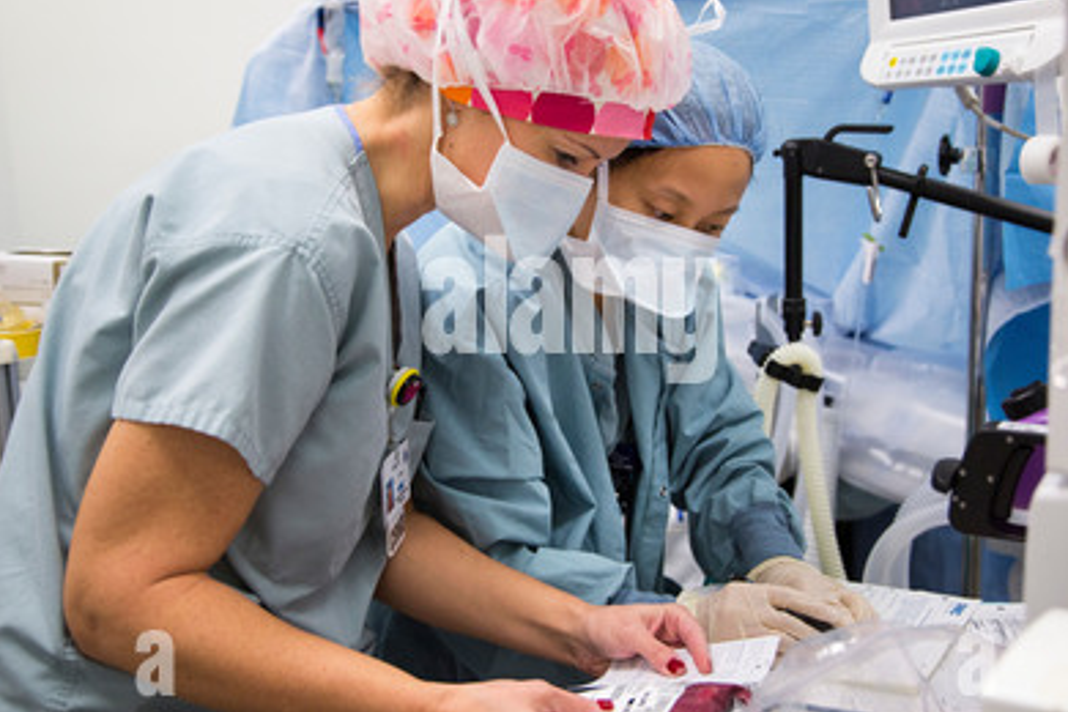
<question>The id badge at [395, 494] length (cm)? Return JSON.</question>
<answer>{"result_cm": 10}</answer>
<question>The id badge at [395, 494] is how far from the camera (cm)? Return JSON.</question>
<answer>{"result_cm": 129}</answer>
